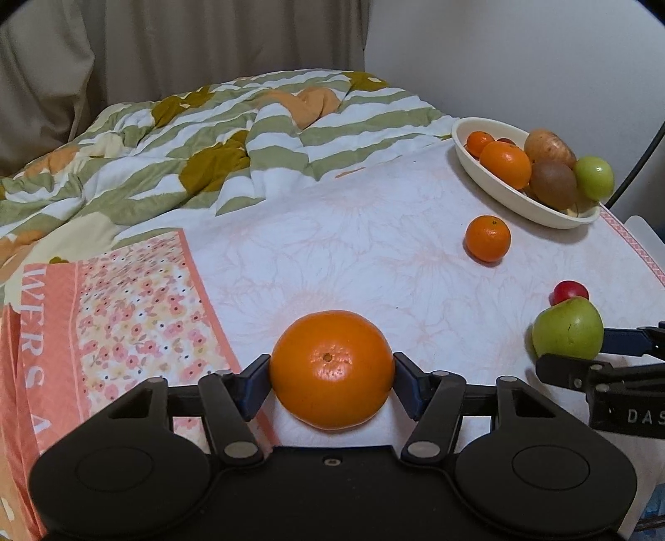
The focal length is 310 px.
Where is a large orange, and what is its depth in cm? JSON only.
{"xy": [331, 363], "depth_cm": 12.4}
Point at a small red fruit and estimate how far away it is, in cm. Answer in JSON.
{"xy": [566, 290], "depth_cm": 19.2}
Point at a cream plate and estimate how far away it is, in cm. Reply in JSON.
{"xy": [534, 211], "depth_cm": 23.6}
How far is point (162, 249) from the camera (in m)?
0.234
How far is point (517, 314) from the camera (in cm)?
20.2
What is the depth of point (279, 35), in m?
0.973
